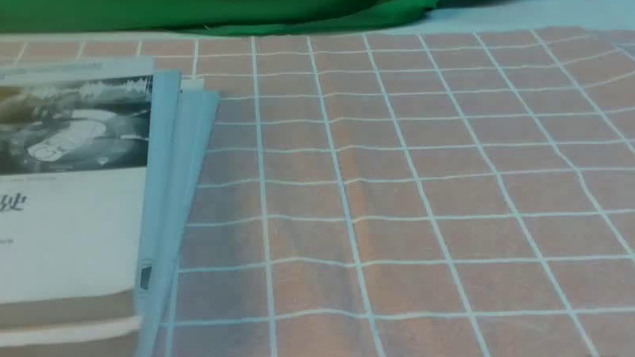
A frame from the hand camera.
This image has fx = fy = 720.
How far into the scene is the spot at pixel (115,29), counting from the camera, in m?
I'd say 0.599m.

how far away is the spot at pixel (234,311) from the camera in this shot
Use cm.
I'd say 31.3cm.

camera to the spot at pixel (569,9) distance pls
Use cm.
59.9cm, roughly.

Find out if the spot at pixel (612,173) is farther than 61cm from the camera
No.

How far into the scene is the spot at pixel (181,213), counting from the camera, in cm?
Close to 35.7cm.

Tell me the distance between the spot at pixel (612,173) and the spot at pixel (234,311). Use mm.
Looks like 219mm.

